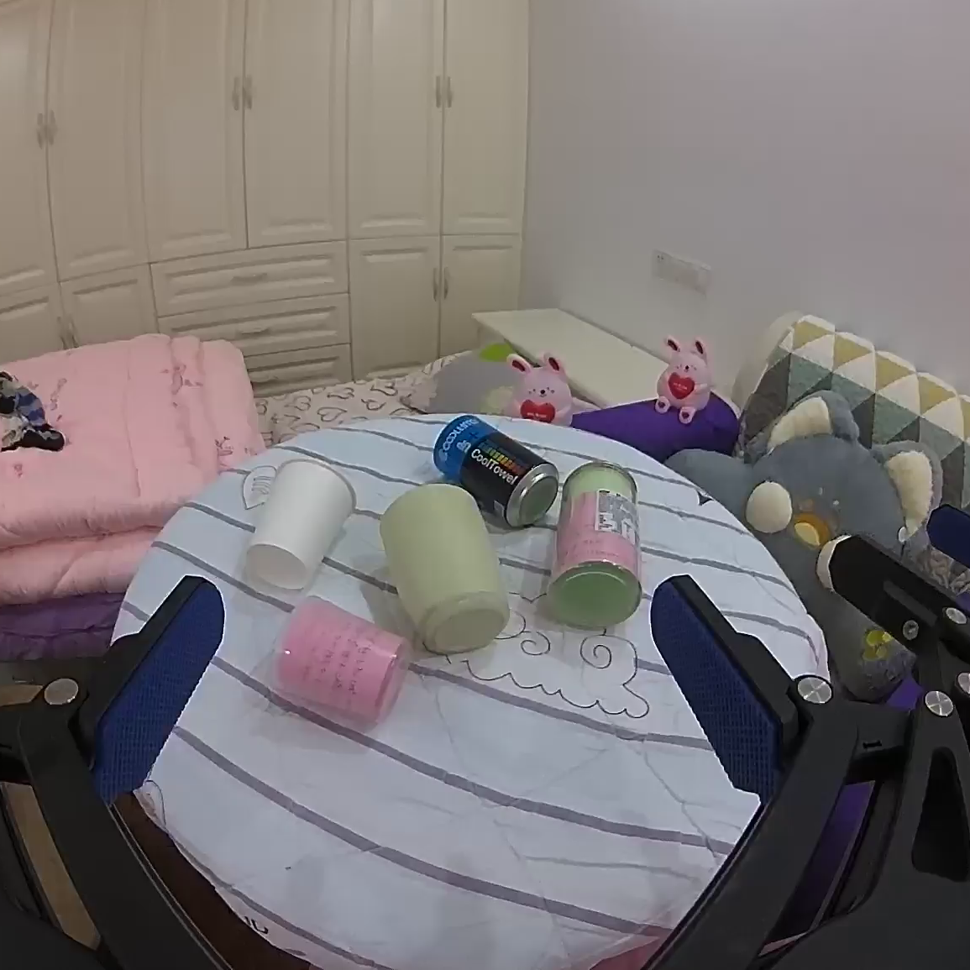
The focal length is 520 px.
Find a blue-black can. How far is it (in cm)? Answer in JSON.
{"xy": [498, 471], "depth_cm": 44.0}
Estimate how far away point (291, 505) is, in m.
0.377
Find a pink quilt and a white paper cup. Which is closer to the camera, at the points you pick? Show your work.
Pink quilt: at (8, 509), depth ≈ 64.7 cm
White paper cup: at (311, 498), depth ≈ 38.7 cm
Compare the depths: 38.7 < 64.7
Closer to the camera: white paper cup
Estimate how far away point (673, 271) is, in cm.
142.6
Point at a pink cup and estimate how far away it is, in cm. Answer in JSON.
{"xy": [340, 664], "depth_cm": 26.2}
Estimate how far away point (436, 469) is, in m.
0.529
